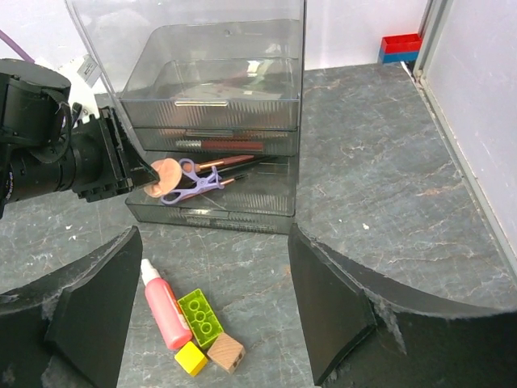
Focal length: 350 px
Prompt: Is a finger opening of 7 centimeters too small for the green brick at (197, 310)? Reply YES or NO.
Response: NO

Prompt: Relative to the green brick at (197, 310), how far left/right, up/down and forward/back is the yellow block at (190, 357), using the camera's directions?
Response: left 0.6 centimeters, down 4.1 centimeters and back 3.6 centimeters

